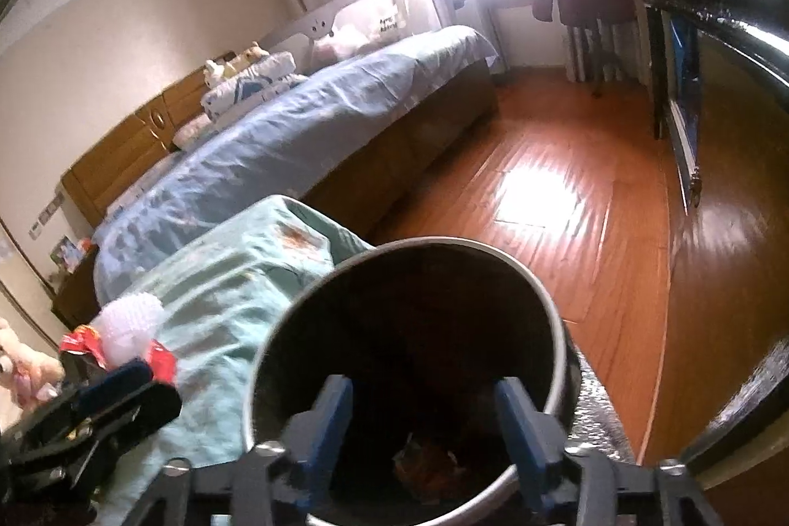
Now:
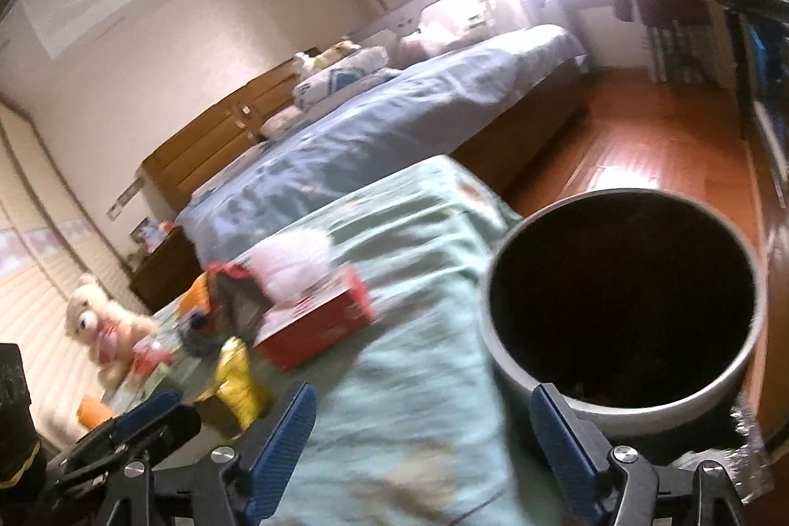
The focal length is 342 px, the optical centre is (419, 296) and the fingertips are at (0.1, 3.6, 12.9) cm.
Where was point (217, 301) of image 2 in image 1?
[69, 372]
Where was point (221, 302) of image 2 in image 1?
[72, 374]
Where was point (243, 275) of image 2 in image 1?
[82, 350]
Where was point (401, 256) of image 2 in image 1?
[203, 325]
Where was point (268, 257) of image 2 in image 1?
[109, 324]
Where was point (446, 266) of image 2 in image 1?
[227, 342]
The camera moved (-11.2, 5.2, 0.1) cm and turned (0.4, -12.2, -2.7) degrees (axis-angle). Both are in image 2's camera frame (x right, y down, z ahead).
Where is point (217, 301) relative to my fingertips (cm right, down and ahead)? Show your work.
Same point in image 1: (69, 372)
Lens distortion: too large to triangulate
Depth by eye ≈ 24.0 cm
Right of the camera ≈ -16.2 cm
Down from the camera ≈ 0.4 cm
Offset = (right, down, depth) - fingertips = (-16.2, 0.4, 24.0) - (0.1, 3.6, 12.9) = (-16.3, -3.2, 11.1) cm
Would the fingertips close on that exact spot? no
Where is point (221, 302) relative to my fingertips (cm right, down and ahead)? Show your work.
Same point in image 1: (72, 374)
Lens distortion: too large to triangulate
Depth by eye ≈ 24.0 cm
Right of the camera ≈ -15.8 cm
Down from the camera ≈ 0.5 cm
Offset = (right, down, depth) - fingertips = (-15.8, 0.5, 24.0) - (0.1, 3.6, 12.9) = (-15.9, -3.1, 11.1) cm
Would the fingertips close on that exact spot? no
